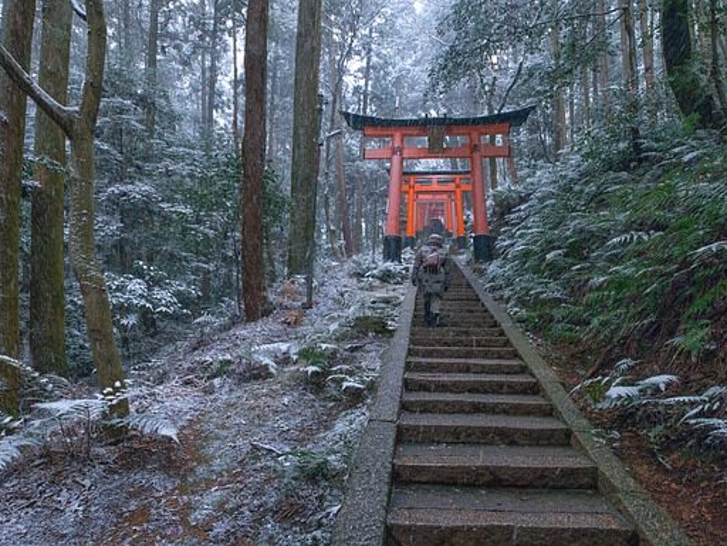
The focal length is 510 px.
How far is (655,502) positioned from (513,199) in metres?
12.3

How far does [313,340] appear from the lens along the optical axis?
23.2ft

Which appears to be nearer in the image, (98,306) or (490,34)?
(98,306)

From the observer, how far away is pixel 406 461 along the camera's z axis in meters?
3.95

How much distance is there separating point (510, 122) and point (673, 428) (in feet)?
42.2

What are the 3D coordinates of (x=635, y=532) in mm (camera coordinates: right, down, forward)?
(1619, 1549, 3129)

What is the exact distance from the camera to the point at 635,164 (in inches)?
378

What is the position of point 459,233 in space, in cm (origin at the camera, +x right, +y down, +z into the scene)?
(542, -222, 2927)

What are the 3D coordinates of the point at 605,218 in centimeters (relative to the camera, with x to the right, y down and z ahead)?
(346, -78, 748)

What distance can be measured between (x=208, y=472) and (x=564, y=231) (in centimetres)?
698

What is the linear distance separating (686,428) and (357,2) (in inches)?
908

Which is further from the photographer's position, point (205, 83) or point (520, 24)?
point (205, 83)

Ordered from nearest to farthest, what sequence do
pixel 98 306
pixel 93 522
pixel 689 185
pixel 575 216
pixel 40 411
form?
pixel 93 522
pixel 98 306
pixel 40 411
pixel 689 185
pixel 575 216

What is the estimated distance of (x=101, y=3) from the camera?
13.0ft

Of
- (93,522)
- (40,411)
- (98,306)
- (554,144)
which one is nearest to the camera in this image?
(93,522)

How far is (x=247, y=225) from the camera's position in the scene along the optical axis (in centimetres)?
898

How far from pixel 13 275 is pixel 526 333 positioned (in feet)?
21.1

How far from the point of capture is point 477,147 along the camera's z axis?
15.9m

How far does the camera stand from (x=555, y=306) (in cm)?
774

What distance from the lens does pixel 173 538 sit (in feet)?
10.4

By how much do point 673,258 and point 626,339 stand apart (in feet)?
3.00

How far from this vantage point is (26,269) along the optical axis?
1107 cm

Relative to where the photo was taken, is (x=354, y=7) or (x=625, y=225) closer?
(x=625, y=225)
